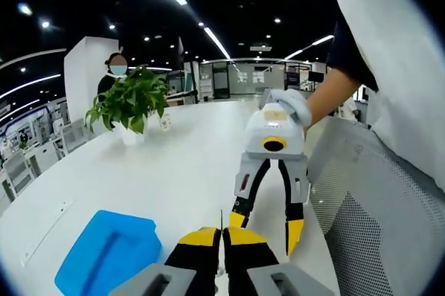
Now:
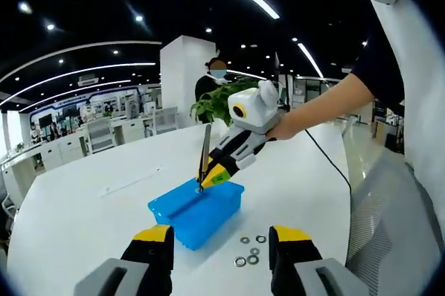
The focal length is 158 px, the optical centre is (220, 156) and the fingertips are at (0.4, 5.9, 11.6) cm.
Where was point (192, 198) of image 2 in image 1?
[100, 248]
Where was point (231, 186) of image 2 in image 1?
[137, 222]
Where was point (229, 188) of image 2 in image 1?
[137, 226]
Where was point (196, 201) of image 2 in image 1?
[107, 251]
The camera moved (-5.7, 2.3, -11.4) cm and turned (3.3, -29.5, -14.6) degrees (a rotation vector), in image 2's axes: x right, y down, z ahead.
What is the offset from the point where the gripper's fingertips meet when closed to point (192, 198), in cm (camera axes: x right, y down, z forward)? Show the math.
In image 1: (100, 248)
Lens distortion: too large to triangulate
Depth ~ 36.2 cm
Right of the camera ~ -6.7 cm
Down from the camera ~ 10.0 cm
Offset = (right, down, depth) - fingertips = (-6.7, 10.0, 36.2) - (0.4, 5.9, 11.6) = (-7.1, 4.1, 24.6) cm
Between the fingers? no
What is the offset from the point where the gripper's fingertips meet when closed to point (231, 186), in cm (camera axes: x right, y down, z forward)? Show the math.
In image 1: (137, 222)
Lens distortion: too large to triangulate
Depth ~ 34.0 cm
Right of the camera = (x - centre x) * depth / focal length = (231 - 220) * 34.0 / 158 = 2.4 cm
Down from the camera = (y - centre y) * depth / focal length = (186 - 156) * 34.0 / 158 = 6.5 cm
Offset = (right, down, depth) - fingertips = (2.4, 6.5, 34.0) - (0.4, 5.9, 11.6) = (2.0, 0.6, 22.4) cm
Between the fingers? no
